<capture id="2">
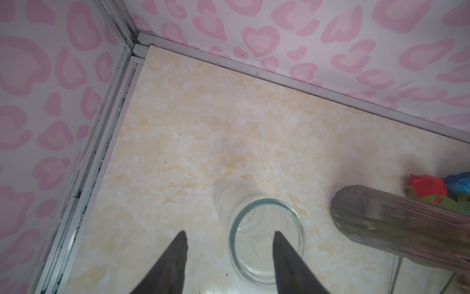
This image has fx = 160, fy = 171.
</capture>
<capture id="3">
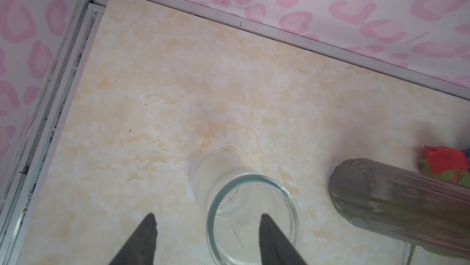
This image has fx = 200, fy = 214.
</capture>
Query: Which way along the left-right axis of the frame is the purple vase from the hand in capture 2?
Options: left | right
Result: right
